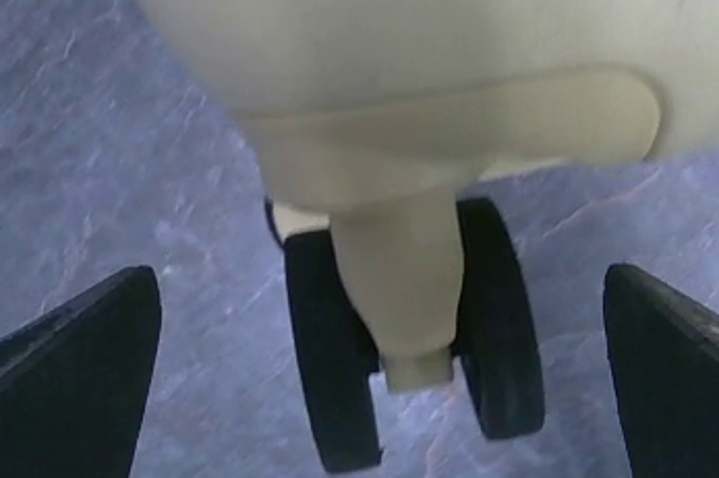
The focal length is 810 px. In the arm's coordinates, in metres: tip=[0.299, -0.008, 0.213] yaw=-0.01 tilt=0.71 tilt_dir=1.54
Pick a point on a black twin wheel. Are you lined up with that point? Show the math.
Black twin wheel: at (494, 348)
Going straight down, the gripper lands at: (377, 275)
Offset right in the picture ≈ 0.023 m
Offset up in the picture ≈ -0.019 m
Picture right, in the arm's axes = (cos(yaw), sin(yaw)) = (cos(-0.01), sin(-0.01)) = (1.000, -0.010)
Picture up, in the arm's axes = (-sin(yaw), cos(yaw)) = (0.010, 1.000)
Move = offset right × picture right + offset up × picture up = 0.023 × (1.000, -0.010) + (-0.019) × (0.010, 1.000) = (0.023, -0.019) m
Goal = tip + move = (0.299, -0.008) + (0.023, -0.019) = (0.322, -0.027) m
Distance to move = √(0.023² + (-0.019)²) = 0.030 m
Lined up (within 0.02 m)? 0.030 ≥ 0.02, so no
